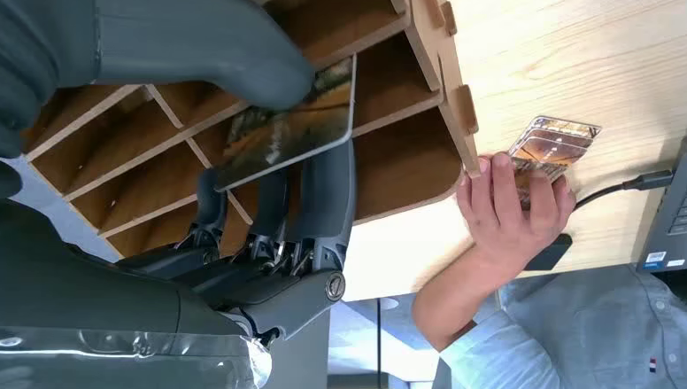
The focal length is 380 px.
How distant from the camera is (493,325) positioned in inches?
18.10

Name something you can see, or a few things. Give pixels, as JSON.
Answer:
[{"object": "card", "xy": [285, 127]}]

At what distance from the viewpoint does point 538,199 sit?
0.310 m

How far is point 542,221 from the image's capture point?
31.1 cm

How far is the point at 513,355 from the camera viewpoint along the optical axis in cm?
45.0
